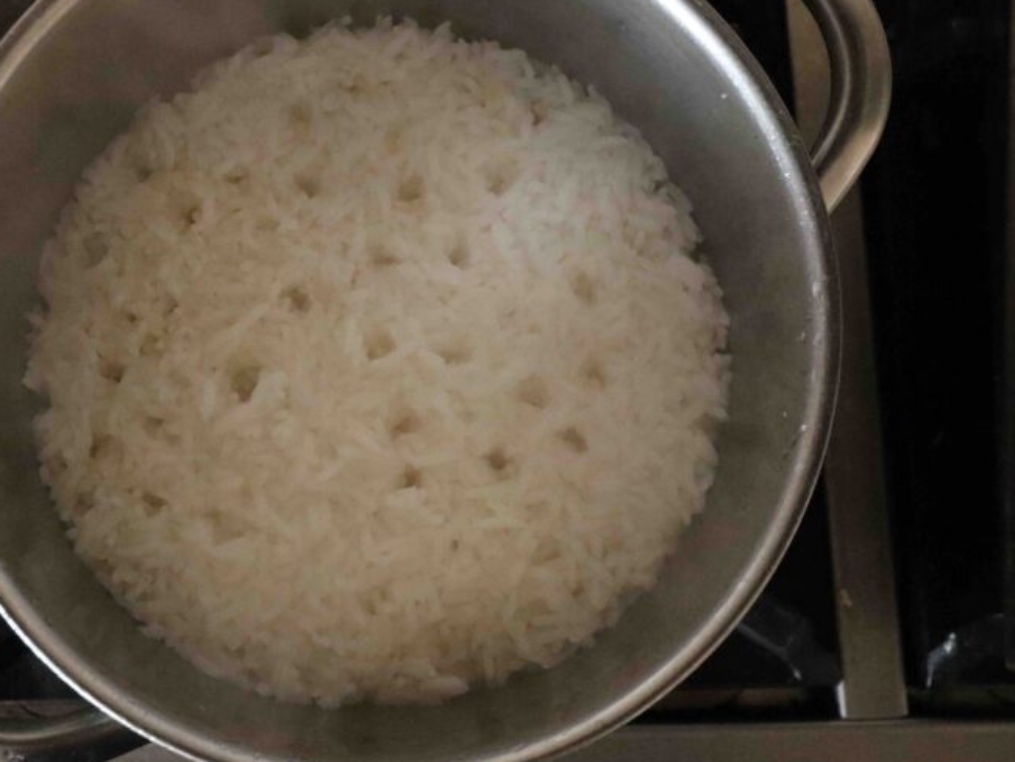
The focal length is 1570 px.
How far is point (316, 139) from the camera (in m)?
0.482
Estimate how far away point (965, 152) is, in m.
0.473
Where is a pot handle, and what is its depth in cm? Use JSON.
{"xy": [822, 0], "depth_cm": 42.8}
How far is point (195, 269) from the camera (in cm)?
46.9
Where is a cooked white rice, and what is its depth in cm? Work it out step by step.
Position in the image: (378, 364)
Opposite edges: (38, 436), (719, 297)
Size in pixels = √((719 - 38)² + (436 - 297)²) = 695 px
Real size ≈ 20.5 cm
Distance from the camera = focal length × real size / size in pixels = 1570 × 20.5 / 695 = 46.3 cm
